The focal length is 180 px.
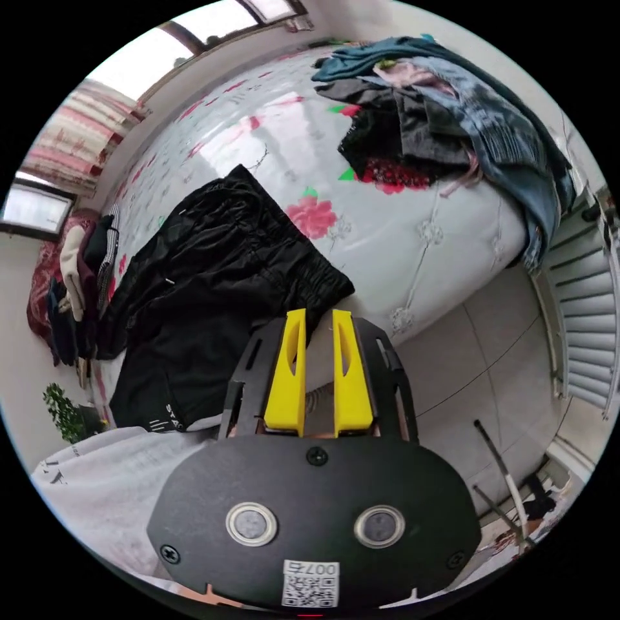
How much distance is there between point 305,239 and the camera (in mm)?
200

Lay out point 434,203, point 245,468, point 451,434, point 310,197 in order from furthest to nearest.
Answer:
point 451,434, point 310,197, point 434,203, point 245,468

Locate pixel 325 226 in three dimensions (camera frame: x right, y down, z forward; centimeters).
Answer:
(1.7, -10.8, 20.2)

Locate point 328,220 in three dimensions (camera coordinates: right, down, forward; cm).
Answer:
(2.1, -11.6, 20.1)

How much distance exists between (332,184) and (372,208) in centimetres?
6.7

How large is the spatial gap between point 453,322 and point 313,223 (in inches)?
38.21

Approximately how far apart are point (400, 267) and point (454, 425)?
43.41 inches

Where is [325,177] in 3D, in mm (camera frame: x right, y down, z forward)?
(20, -192, 207)

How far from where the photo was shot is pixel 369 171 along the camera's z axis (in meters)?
0.19

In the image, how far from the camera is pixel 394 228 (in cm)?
17.8

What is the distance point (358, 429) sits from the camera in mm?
57

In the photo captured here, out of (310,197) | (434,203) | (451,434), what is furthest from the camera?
(451,434)

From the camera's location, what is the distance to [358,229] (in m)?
0.19

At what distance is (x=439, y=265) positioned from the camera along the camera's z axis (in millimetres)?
164

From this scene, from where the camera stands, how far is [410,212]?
173mm

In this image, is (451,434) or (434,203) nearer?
(434,203)

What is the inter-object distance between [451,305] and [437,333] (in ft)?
2.71

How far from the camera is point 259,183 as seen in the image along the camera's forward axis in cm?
23.5

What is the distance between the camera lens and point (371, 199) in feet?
0.61

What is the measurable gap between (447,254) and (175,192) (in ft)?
1.85

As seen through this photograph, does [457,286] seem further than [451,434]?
No

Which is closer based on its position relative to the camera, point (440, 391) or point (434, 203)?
point (434, 203)

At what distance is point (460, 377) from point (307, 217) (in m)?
1.07
